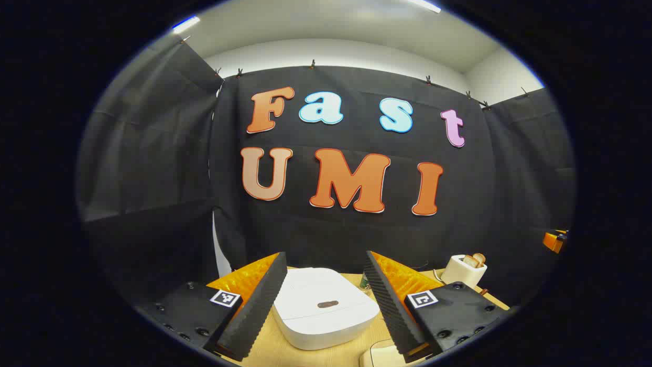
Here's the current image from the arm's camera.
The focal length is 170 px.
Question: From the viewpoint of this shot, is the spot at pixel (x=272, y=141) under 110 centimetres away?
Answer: Yes.

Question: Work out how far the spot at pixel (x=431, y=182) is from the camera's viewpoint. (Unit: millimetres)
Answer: Approximately 717 millimetres.

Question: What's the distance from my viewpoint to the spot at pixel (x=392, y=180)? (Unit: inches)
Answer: Approximately 28.8 inches.

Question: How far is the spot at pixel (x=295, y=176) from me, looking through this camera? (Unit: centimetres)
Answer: Approximately 76.8 centimetres.

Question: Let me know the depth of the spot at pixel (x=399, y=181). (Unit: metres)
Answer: Approximately 0.730 metres.

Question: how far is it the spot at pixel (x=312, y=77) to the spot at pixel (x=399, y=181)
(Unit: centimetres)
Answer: Approximately 78.6 centimetres.

